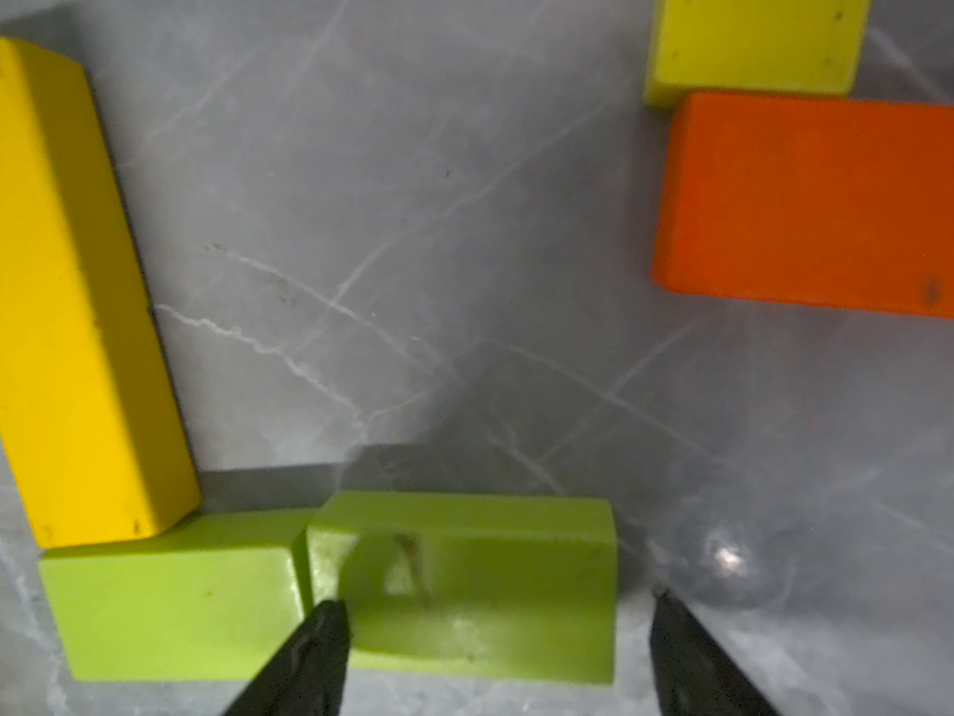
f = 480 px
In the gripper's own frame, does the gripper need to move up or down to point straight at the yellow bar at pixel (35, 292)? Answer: Up
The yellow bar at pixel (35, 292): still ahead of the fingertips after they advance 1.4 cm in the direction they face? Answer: Yes
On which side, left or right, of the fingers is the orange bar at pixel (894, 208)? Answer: Right
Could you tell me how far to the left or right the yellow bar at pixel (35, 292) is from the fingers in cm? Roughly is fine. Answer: 9 cm left
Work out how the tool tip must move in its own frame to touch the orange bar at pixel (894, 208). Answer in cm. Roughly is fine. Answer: 6 cm right, 7 cm up and 1 cm forward
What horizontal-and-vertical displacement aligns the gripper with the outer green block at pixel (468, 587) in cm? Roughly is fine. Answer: 0 cm left and 1 cm up
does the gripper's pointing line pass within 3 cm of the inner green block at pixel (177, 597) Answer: No
